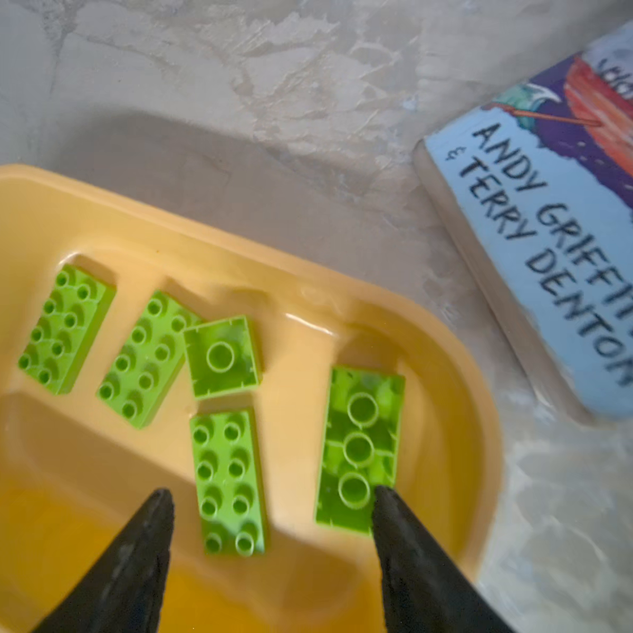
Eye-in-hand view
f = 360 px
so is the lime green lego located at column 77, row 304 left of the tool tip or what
Yes

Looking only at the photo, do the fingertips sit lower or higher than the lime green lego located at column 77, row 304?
In the photo, the fingertips appear lower than the lime green lego located at column 77, row 304.

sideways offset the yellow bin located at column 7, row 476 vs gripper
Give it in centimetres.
Close to 15.2 cm left.

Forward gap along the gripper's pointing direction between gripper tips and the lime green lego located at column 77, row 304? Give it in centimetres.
Still 12.1 cm.

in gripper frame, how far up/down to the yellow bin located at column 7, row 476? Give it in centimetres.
The gripper should go 7.8 cm down.

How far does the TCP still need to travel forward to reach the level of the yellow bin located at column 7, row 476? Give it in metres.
0.078 m forward.

